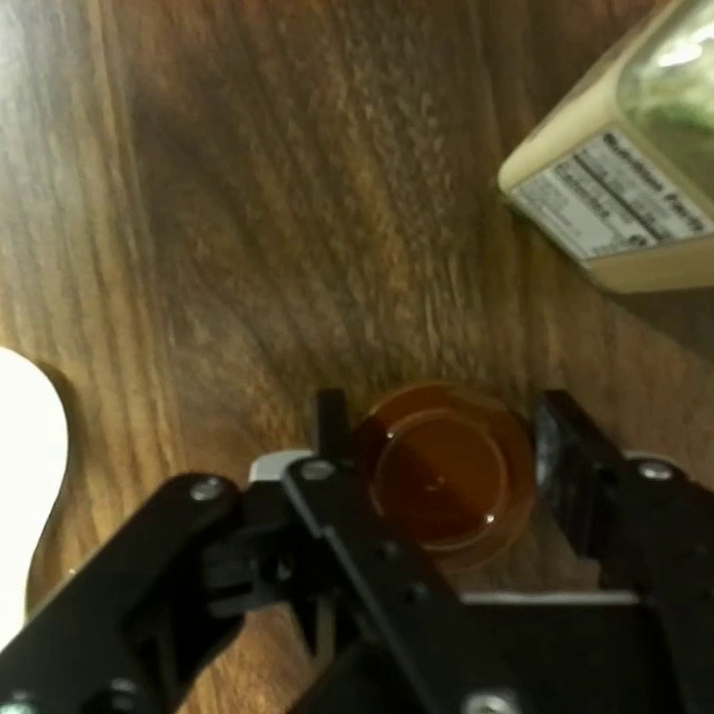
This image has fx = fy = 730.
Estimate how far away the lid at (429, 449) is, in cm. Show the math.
True size ≈ 4.3 cm
Opposite edges: (377, 405), (524, 529)
Apparent size = sqrt((524 - 377)^2 + (529 - 405)^2) = 192 px
Depth = focal length * true size / apparent size = 730 * 4.3 / 192 = 16.3 cm
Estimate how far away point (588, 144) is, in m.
0.118
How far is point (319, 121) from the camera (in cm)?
17.4
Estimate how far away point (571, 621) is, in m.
0.092
